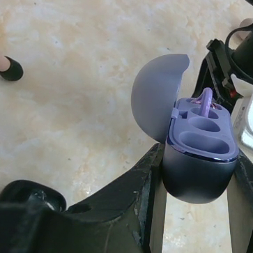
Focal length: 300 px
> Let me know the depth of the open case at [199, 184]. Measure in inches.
4.1 inches
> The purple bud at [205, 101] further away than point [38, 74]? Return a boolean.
false
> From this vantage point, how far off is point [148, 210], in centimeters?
9.9 centimeters
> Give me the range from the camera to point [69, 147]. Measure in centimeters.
32.4 centimeters
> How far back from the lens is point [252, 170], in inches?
4.0 inches
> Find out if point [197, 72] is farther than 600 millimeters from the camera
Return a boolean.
false
